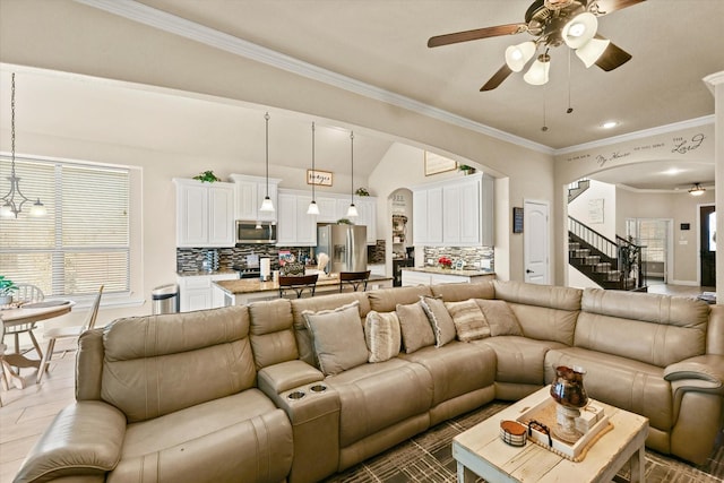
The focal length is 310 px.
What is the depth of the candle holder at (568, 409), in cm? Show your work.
Endpoints: (566, 366), (572, 443)
True span: about 40.1 cm
Apparent span = sqrt((572 - 566)^2 + (443 - 366)^2) = 77 px
Depth = focal length * true span / apparent span = 310 * 40.1 / 77 = 161.4 cm
